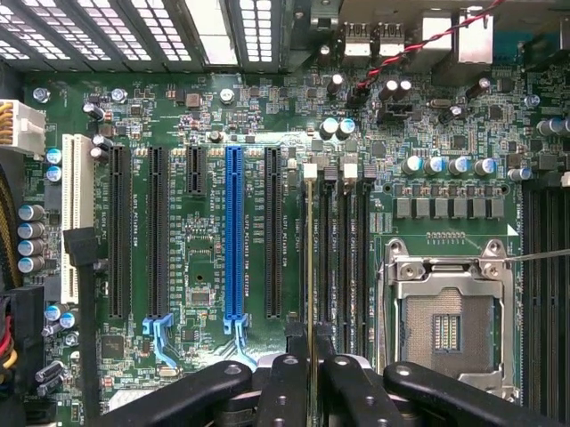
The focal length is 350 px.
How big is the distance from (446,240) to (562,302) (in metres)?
0.07

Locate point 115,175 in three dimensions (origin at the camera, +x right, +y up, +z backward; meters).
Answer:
(-0.088, 0.022, -0.182)

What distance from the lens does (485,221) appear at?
194mm

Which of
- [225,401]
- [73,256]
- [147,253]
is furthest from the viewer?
[147,253]

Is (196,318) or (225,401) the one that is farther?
(196,318)

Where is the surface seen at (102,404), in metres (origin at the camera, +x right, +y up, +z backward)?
(-0.098, -0.102, -0.188)

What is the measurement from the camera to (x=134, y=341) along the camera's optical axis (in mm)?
190

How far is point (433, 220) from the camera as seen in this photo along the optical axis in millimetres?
194

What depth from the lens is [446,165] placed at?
0.20m

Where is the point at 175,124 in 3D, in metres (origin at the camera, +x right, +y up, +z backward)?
(-0.060, 0.051, -0.191)

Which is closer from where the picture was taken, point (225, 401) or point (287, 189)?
point (225, 401)

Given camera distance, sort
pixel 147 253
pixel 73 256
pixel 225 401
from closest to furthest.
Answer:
1. pixel 225 401
2. pixel 73 256
3. pixel 147 253

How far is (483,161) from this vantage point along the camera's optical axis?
18.8cm

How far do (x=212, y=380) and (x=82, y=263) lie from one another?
0.358 feet

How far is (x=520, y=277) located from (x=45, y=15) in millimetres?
261

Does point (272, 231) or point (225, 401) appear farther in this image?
point (272, 231)

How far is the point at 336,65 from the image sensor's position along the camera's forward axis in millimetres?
194

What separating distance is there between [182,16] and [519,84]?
0.604 ft

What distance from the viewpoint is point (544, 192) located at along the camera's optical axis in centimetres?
19.2

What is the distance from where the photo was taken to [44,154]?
0.19m

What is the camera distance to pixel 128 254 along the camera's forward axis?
188mm

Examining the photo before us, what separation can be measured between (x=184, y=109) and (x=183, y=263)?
84 mm

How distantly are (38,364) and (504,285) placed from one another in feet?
0.84
